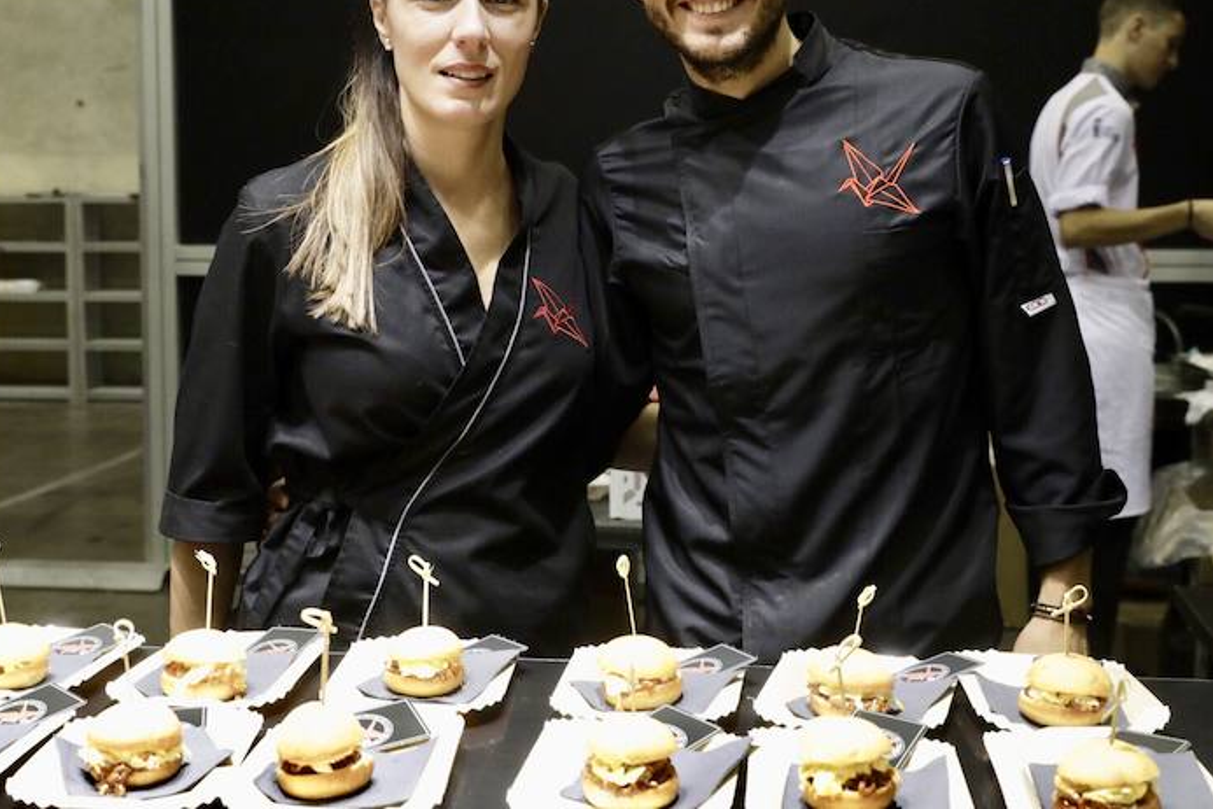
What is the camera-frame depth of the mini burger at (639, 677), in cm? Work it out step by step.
Edge pixels: (597, 672), (681, 672)
Actual size across the view ~ 8.7 cm
Size in pixels = 681 - 597 = 84 px
Focal length ~ 1390 px
Distance from the camera = focal length * actual size / size in pixels = 1390 * 8.7 / 84 = 144.0 cm
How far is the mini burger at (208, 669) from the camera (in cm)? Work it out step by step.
Edge pixels: (161, 666), (246, 666)
Actual size across the view ~ 9.0 cm
Size in pixels = 246 - 161 = 85 px
Distance from the camera = focal length * actual size / size in pixels = 1390 * 9.0 / 85 = 147.2 cm
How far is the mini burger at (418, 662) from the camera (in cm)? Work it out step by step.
Edge pixels: (383, 662), (464, 662)
Actual size across the view ~ 8.6 cm
Size in pixels = 464 - 383 = 81 px
Distance from the camera = focal length * actual size / size in pixels = 1390 * 8.6 / 81 = 147.6 cm
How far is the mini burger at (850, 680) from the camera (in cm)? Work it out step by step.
Edge pixels: (805, 680), (896, 680)
Actual size across the view ~ 9.2 cm
Size in pixels = 896 - 805 = 91 px
Distance from the camera = focal length * actual size / size in pixels = 1390 * 9.2 / 91 = 140.5 cm
